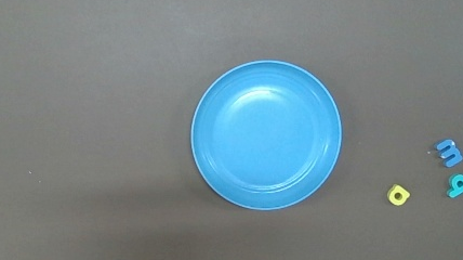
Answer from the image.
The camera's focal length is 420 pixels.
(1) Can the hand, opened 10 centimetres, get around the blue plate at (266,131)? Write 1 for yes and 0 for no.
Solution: 0
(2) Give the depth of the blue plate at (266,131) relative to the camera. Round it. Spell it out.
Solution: fifty-seven centimetres
